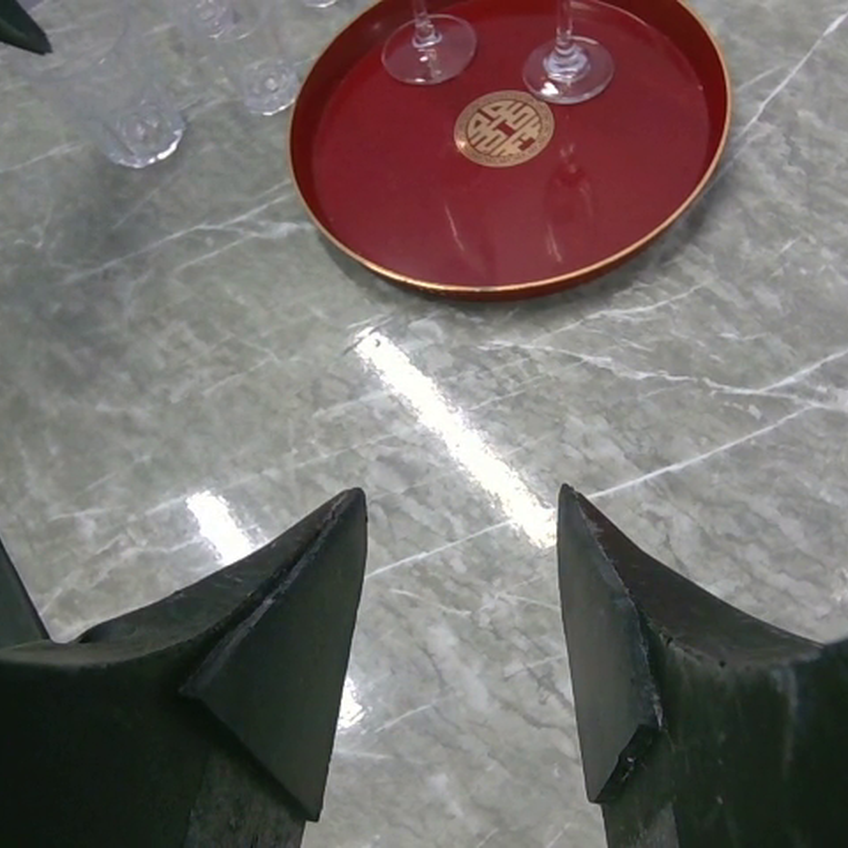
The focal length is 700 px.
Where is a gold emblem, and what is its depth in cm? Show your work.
Position in the image: (502, 128)
Edges: (456, 128), (553, 128)
Span in pixels = 553 − 456 = 97 px
Actual span ≈ 6.9 cm
Depth = focal length × actual span / span in pixels = 700 × 6.9 / 97 = 49.8 cm
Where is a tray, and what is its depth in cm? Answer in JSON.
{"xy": [405, 184], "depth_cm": 48.3}
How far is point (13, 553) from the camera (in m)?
0.420
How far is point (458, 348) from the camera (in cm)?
43.2
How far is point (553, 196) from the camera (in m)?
0.461
